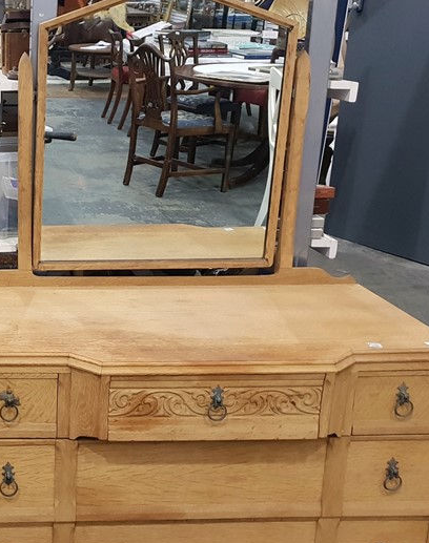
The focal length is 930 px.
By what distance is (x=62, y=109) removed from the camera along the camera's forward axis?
8.62 ft

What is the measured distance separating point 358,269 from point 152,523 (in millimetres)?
4005

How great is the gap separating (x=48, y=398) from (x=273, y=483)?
0.61 metres

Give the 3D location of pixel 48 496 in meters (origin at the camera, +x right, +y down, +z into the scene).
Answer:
(-0.41, 0.56, 2.27)

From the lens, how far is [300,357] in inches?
88.6

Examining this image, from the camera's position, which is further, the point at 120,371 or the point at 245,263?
the point at 245,263

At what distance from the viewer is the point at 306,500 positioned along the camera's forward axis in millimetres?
2370

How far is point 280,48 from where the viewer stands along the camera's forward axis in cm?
266

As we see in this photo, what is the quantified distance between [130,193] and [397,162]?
3.92 m

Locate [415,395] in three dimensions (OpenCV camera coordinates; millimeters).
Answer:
(510, 315, 2353)

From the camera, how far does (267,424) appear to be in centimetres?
225

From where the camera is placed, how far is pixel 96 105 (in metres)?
2.71

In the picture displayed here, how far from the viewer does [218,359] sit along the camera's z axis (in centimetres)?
222

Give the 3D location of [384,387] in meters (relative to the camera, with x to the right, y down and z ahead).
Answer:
(0.42, 0.29, 2.32)

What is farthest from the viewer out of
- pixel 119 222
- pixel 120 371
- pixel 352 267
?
pixel 352 267

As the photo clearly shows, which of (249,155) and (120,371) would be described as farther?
(249,155)

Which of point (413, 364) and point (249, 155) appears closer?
point (413, 364)

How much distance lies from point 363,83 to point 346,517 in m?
4.72

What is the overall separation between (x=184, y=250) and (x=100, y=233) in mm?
256

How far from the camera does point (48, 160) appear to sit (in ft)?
8.59

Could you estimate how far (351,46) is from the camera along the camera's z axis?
6.72 metres

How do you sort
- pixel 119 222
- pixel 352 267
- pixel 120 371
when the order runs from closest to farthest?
pixel 120 371
pixel 119 222
pixel 352 267

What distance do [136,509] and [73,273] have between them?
0.80 m
